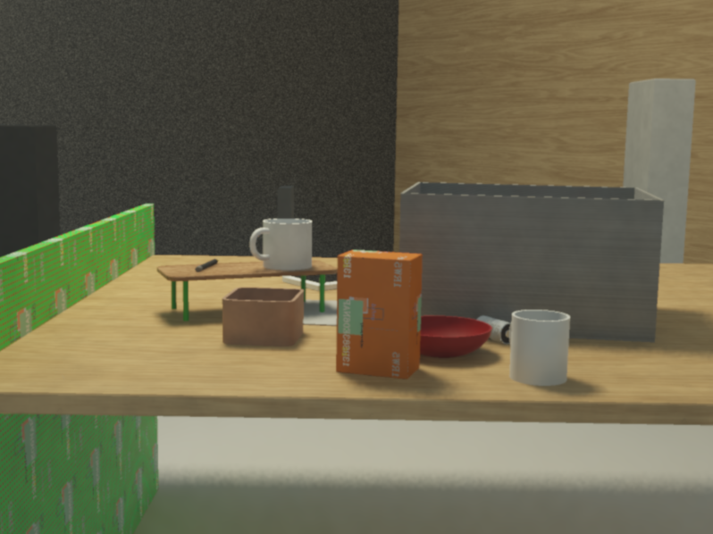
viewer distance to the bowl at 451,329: 4.6 ft
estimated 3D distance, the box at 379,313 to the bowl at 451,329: 0.8 ft
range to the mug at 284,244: 5.2 ft
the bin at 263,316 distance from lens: 4.5 ft
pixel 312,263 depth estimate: 5.5 ft
